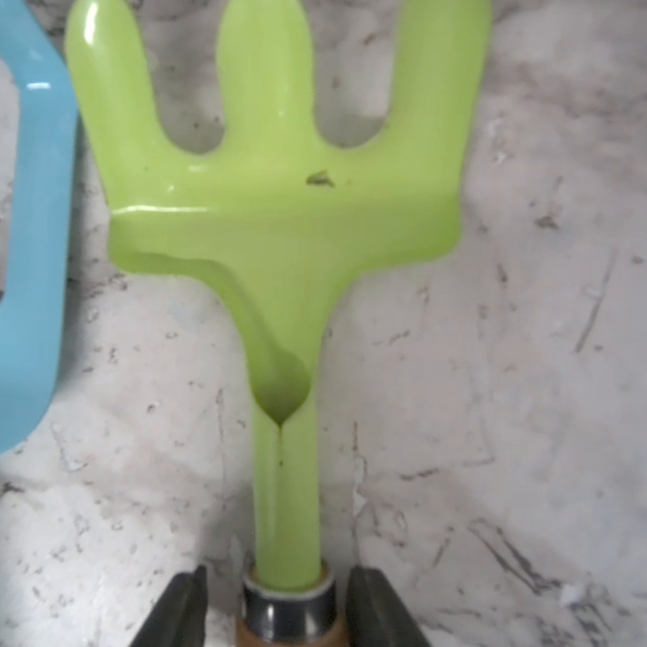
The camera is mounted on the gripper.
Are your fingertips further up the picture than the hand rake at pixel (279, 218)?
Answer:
No.
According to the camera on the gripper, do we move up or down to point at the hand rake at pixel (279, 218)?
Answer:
Up.
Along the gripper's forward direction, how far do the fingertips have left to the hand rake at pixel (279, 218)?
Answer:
2.5 cm.
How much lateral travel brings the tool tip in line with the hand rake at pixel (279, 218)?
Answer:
Right: 0.2 cm.
